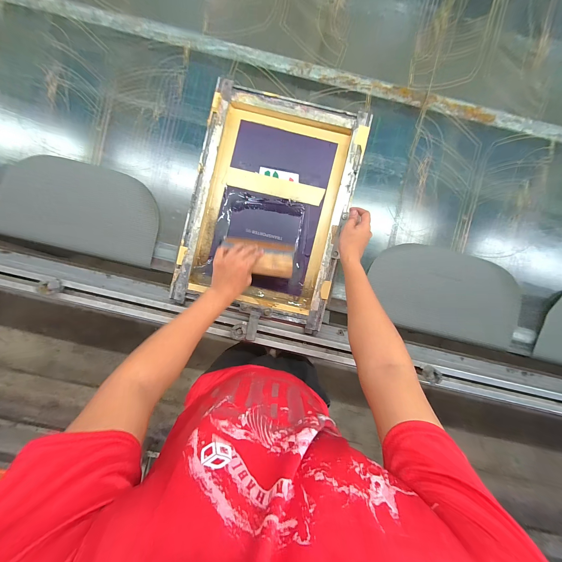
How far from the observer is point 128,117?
0.61 m

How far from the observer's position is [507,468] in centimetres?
144.0

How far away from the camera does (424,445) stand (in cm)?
26.4

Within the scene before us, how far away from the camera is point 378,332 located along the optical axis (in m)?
0.41

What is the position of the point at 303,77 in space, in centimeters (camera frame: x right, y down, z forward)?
(5.9, -52.8, 62.2)

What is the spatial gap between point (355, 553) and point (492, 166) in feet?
2.73

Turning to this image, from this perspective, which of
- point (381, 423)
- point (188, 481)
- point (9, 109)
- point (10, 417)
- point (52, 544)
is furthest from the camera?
point (10, 417)

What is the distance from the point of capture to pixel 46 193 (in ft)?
2.07

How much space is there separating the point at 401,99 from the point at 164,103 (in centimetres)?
60.8

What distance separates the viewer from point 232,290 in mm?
514

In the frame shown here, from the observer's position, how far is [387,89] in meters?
0.62

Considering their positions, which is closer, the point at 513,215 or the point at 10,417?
the point at 513,215

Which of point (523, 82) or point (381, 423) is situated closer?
point (381, 423)

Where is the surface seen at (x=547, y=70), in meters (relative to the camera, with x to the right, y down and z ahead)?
(0.656, -0.518, 0.590)

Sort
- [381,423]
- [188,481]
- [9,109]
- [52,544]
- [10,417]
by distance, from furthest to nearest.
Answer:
[10,417] → [9,109] → [381,423] → [188,481] → [52,544]

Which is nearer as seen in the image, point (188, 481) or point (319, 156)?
point (188, 481)

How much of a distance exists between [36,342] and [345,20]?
6.393ft

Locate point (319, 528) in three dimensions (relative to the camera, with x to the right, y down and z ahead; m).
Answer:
(0.030, 0.193, 0.187)

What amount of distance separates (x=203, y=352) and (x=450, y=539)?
1.27m

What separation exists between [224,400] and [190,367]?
1.10m

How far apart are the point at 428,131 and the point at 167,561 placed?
2.831ft

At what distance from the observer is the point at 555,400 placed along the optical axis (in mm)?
638

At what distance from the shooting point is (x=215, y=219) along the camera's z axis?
63.4 cm
